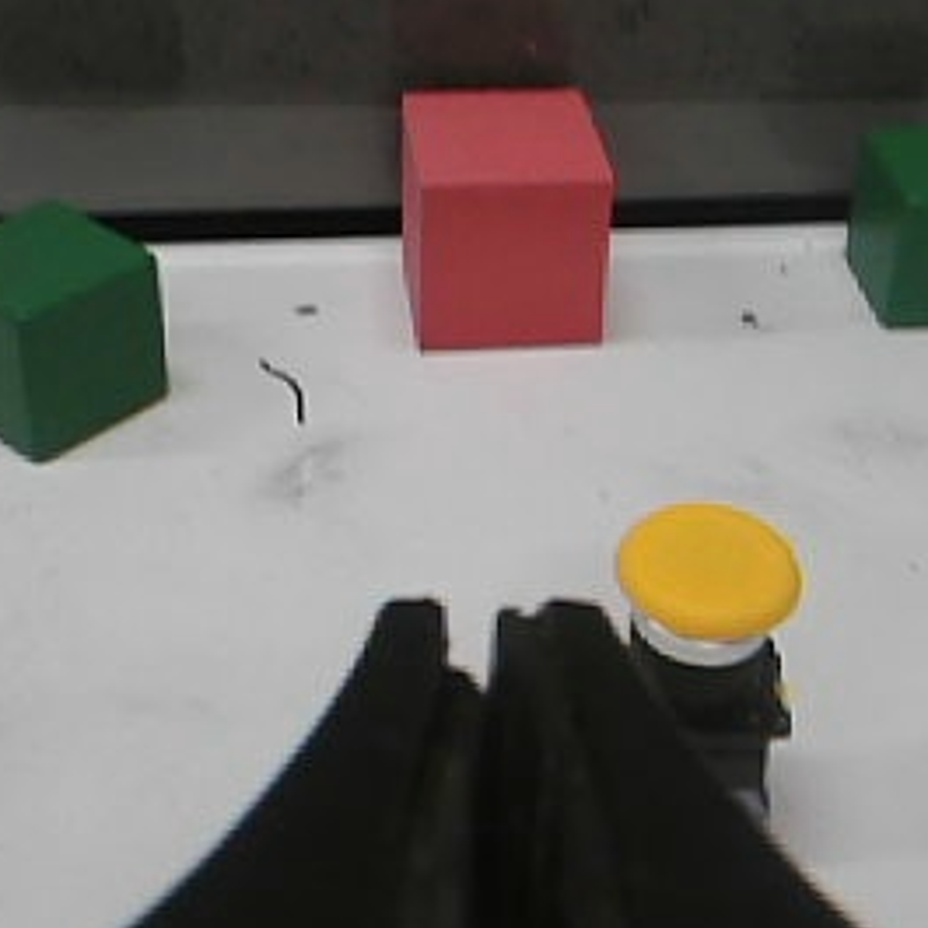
(1) Could you tell me the width of the yellow cap?
Solution: 3.7 centimetres
